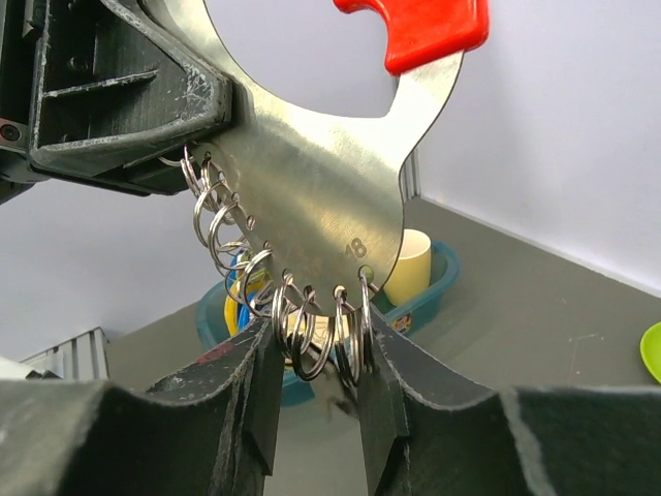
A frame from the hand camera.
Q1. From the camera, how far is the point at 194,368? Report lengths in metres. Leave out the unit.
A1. 0.085

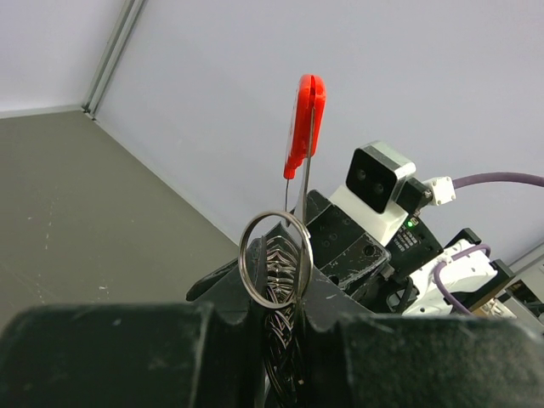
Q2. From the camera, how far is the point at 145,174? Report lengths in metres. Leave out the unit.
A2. 0.797

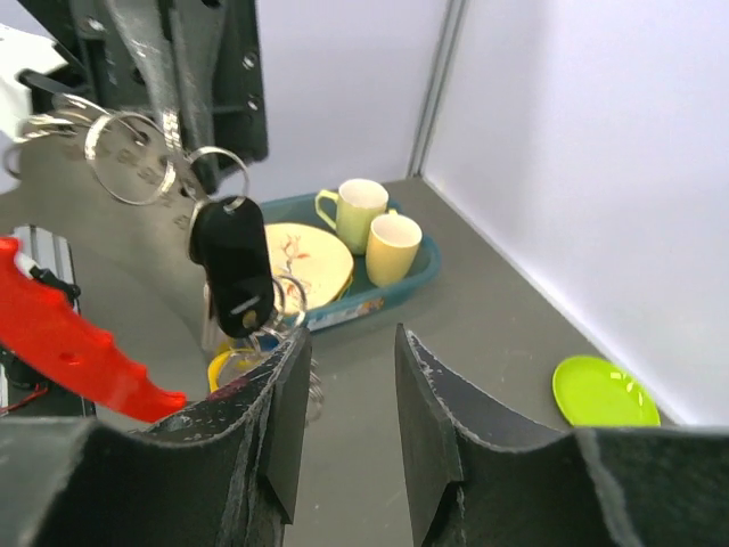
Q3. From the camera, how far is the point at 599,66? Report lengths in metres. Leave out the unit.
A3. 0.651

